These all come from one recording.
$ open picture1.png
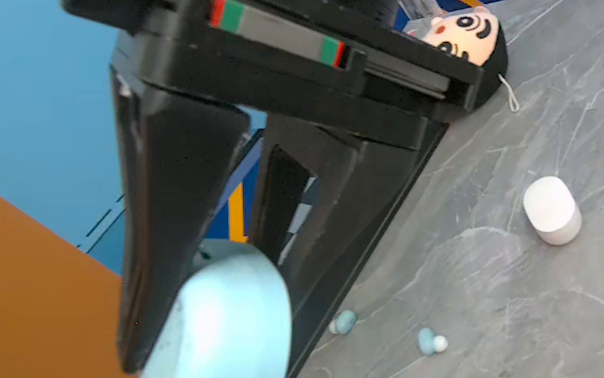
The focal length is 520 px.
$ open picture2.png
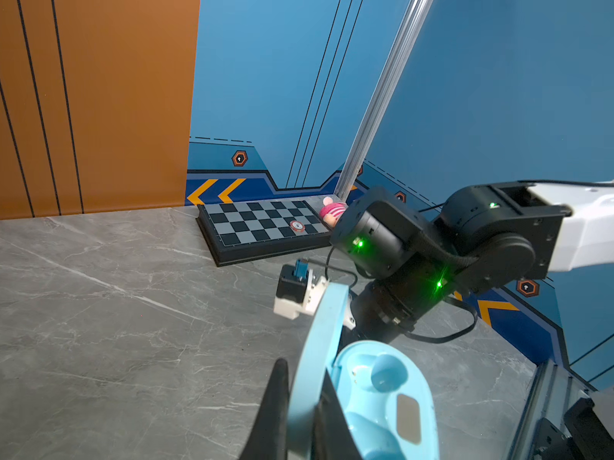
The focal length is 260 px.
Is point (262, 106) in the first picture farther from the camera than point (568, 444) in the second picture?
no
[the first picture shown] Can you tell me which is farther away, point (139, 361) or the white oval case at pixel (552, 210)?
the white oval case at pixel (552, 210)
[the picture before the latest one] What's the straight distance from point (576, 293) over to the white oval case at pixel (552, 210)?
approx. 6.7 centimeters
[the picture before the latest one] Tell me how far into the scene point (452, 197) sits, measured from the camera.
approx. 53.4 centimeters
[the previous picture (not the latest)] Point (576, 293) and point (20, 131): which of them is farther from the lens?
point (20, 131)
